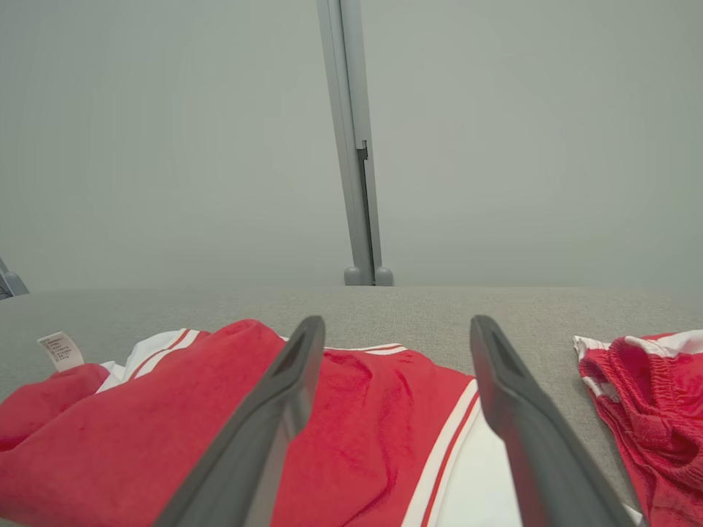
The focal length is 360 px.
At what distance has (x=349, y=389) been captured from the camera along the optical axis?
0.27 m

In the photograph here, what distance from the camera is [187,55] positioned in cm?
70.7

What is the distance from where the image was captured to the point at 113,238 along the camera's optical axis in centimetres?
93.0

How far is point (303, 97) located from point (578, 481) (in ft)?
2.40

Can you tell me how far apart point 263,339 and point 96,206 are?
820 mm

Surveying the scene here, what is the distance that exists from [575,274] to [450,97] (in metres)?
0.43

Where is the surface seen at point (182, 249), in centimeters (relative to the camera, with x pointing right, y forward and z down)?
(-39.7, 90.3, -3.0)

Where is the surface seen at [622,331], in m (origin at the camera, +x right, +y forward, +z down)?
(0.271, 0.328, 0.067)

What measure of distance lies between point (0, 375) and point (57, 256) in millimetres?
739

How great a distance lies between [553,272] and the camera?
713 millimetres

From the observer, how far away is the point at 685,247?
624 mm

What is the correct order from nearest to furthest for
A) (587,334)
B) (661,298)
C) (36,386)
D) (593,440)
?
(593,440) → (36,386) → (587,334) → (661,298)

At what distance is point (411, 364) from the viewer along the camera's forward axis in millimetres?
297

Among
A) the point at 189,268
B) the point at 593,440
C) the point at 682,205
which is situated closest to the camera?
the point at 593,440

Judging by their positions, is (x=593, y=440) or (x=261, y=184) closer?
(x=593, y=440)

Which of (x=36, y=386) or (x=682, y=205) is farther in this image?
(x=682, y=205)

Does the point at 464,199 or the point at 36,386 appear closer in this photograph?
the point at 36,386

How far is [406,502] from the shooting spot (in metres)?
0.20

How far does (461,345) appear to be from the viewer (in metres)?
0.33

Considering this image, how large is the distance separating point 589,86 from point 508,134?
142 millimetres

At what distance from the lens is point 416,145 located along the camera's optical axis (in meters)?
0.68

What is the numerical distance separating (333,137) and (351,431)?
1.936 feet

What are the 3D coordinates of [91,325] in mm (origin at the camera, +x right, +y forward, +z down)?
(-316, 464, 76)
